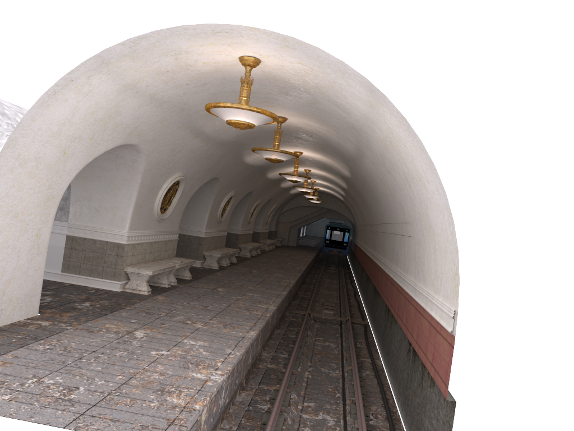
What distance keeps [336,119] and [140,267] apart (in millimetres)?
5057

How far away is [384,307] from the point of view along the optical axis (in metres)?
12.8

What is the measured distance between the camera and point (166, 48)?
6.18m

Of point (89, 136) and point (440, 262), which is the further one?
point (89, 136)

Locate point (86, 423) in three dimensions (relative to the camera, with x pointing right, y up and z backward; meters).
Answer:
(-1.69, -1.75, -4.20)

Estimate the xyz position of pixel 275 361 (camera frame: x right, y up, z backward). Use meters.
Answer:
(-0.24, -3.03, -10.37)

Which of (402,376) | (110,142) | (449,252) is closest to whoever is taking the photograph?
(449,252)

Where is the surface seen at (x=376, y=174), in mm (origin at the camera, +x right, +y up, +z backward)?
(1828, 837, -10099)

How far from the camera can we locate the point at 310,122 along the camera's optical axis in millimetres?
10071

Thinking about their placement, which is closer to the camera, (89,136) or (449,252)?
(449,252)

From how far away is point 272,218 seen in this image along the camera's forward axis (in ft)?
112

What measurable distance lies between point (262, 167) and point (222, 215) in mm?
2301

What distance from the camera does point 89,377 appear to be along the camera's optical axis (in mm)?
5221

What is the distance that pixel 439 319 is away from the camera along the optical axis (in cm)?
600

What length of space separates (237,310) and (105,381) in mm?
4845

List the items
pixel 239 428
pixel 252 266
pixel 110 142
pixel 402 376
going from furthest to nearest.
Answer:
pixel 252 266 > pixel 402 376 > pixel 110 142 > pixel 239 428

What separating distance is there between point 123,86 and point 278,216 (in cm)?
2799

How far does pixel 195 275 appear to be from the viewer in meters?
13.9

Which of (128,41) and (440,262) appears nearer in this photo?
(128,41)

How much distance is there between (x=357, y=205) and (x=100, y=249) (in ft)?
44.0

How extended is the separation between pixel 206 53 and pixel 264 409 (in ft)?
17.4

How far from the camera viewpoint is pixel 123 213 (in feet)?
33.3

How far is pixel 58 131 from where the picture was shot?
6.54 metres
